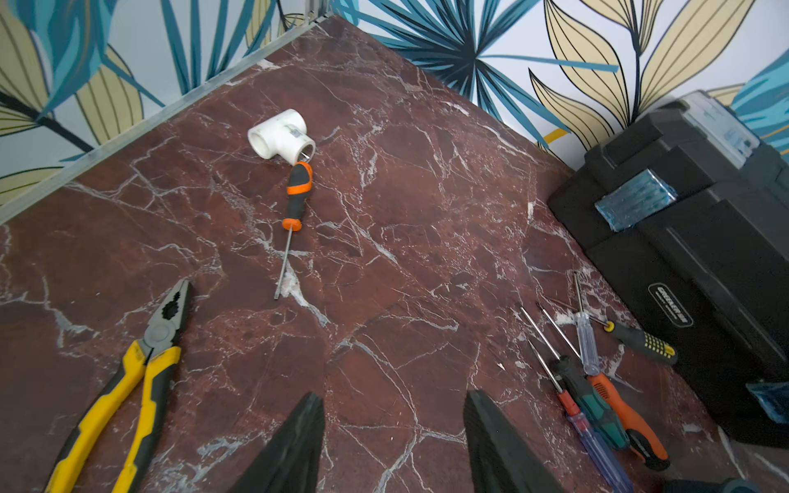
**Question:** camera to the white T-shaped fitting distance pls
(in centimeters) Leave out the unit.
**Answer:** 31.8

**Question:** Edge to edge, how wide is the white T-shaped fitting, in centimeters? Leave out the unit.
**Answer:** 6.2

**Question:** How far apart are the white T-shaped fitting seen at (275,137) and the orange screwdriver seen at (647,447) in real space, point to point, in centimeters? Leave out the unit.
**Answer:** 52.4

